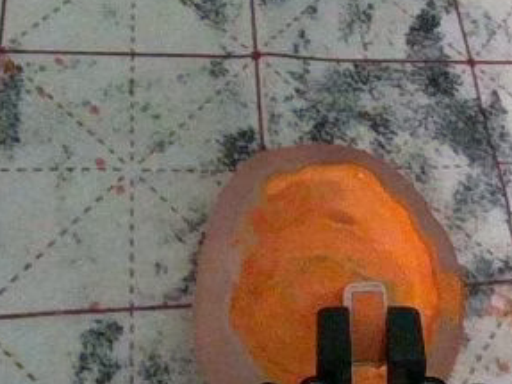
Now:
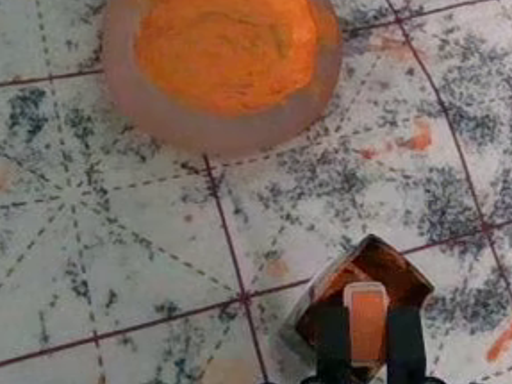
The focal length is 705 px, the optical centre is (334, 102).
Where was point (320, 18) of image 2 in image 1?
[443, 282]
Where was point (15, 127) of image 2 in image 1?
[82, 373]
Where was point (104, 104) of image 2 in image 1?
[185, 351]
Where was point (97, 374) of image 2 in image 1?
out of view
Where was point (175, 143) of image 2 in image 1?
out of view
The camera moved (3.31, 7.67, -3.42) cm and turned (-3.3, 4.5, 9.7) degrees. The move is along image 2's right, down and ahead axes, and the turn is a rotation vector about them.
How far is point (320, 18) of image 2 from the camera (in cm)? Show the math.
Same point in image 1: (443, 282)
Lens distortion: small
Without the rotation = (443, 282) rotated by (3.3, -4.5, -9.7) degrees = (411, 222)
Disparity in y = 222 - 18 = 204 px
Pixels from centre = 222 - 102 = 120 px
Depth = (focal length * move down - pixels from centre * move ahead) / disparity = (705 * 7.67 - 120 * (-3.42)) / 204 = (5407.35 - (-410.4)) / 204 = 5817.75 / 204 = 28.5 cm
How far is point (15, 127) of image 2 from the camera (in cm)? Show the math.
Same point in image 1: (82, 373)
Lens distortion: small
Without the rotation = (82, 373) rotated by (3.3, -4.5, -9.7) degrees = (71, 378)
Disparity in y = 378 - 127 = 251 px
Pixels from centre = 378 - 102 = 276 px
Depth = (focal length * move down - pixels from centre * move ahead) / disparity = (705 * 7.67 - 276 * (-3.42)) / 251 = (5407.35 - (-943.92)) / 251 = 6351.27 / 251 = 25.3 cm
